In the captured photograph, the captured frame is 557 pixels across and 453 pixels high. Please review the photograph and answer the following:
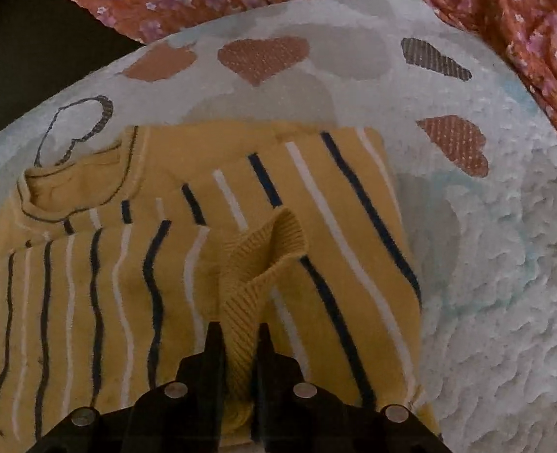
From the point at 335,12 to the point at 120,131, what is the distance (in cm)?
28.6

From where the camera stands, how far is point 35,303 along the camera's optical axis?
0.14 meters

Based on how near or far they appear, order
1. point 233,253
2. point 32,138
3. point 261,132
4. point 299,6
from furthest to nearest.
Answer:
point 299,6
point 32,138
point 261,132
point 233,253

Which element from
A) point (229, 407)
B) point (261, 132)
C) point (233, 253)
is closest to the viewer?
point (229, 407)

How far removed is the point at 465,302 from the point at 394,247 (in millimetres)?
62

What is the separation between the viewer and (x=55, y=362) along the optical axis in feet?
0.39

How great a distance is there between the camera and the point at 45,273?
0.478 feet

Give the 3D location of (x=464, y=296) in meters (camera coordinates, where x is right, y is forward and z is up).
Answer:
(0.108, 0.146, -0.036)

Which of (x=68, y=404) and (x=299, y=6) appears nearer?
(x=68, y=404)

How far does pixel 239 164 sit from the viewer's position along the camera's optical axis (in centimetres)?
16.5

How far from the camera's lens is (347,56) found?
0.812 ft

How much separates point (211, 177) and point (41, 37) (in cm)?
39.8

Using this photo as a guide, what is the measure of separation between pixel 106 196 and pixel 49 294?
0.249ft

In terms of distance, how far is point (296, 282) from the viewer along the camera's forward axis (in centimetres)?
12.7

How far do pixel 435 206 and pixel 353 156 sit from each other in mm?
64

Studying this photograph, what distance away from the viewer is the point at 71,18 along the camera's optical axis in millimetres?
267

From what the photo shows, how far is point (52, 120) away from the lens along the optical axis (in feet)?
0.91

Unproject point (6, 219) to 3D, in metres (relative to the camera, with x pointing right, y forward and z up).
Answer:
(-0.232, 0.182, 0.012)

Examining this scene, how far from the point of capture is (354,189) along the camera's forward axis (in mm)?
151

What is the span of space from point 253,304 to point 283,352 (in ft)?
0.08

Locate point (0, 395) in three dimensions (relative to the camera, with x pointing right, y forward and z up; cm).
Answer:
(-17.2, 10.5, -10.5)

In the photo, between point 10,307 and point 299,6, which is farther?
point 299,6

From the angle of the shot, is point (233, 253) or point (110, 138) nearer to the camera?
point (233, 253)
